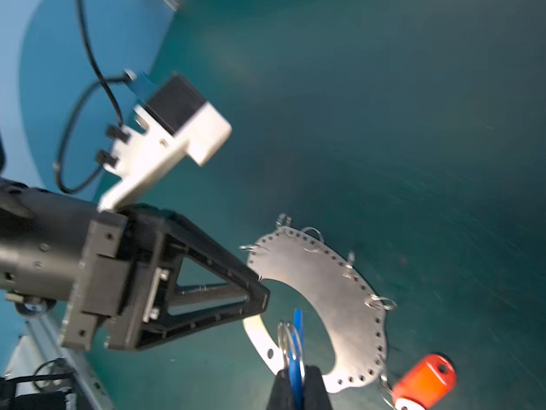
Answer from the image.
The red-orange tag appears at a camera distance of 0.209 metres.
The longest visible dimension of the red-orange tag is 0.038 metres.
